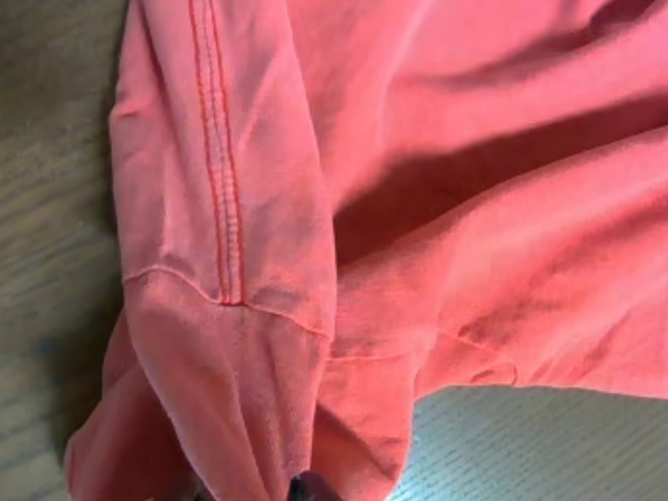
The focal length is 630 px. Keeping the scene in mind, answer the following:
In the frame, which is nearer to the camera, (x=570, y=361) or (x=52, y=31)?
(x=52, y=31)

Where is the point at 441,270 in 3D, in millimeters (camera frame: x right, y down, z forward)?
(37, 7, 228)

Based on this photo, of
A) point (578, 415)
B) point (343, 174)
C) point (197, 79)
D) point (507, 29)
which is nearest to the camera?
point (197, 79)

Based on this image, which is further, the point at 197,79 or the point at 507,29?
the point at 507,29

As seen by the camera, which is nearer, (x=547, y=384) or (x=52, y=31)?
(x=52, y=31)

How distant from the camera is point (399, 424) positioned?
0.23m

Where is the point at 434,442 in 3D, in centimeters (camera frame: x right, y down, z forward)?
(3.8, 7.5, 24.7)

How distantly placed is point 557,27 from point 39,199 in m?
0.20

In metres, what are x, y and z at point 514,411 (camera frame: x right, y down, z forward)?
(0.071, 0.065, 0.259)

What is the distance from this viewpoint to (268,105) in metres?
0.20

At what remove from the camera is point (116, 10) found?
0.656 feet

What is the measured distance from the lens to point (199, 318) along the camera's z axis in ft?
0.61

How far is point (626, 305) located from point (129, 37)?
21.3 cm

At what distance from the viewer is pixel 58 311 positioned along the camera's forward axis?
0.649ft

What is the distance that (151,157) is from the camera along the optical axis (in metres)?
0.20

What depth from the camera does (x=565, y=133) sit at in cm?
25.7

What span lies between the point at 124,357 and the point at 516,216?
148 millimetres

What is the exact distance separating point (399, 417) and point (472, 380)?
37 mm

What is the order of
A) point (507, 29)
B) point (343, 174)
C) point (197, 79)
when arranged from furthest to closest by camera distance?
point (507, 29) > point (343, 174) > point (197, 79)

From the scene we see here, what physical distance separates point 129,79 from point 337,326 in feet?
0.35

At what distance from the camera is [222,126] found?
0.19m

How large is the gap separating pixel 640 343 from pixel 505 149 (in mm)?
99

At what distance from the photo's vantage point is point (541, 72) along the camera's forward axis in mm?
251
